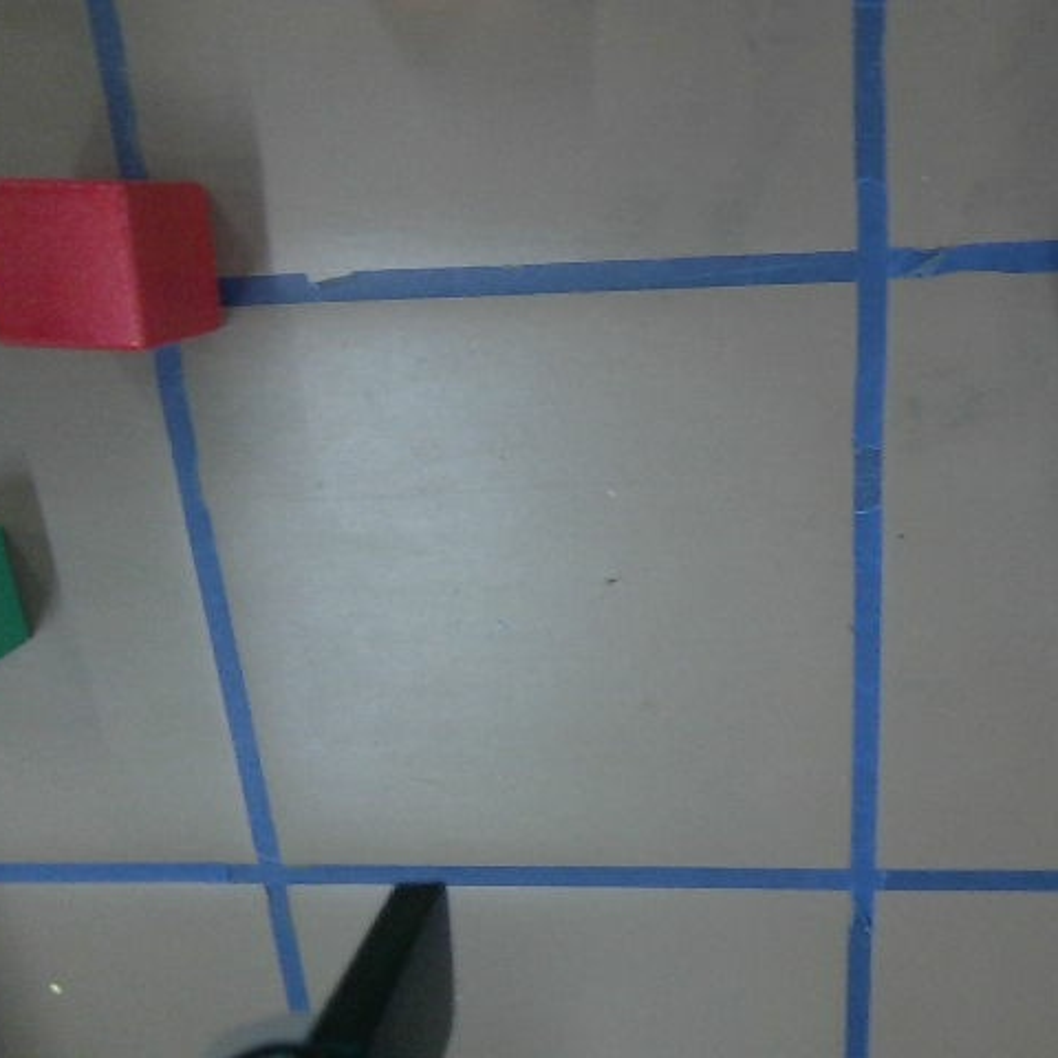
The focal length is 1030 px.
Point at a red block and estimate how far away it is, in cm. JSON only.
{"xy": [93, 263], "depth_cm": 30.3}
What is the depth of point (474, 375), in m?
0.356
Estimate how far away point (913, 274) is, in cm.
33.5
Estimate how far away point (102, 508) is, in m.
0.381
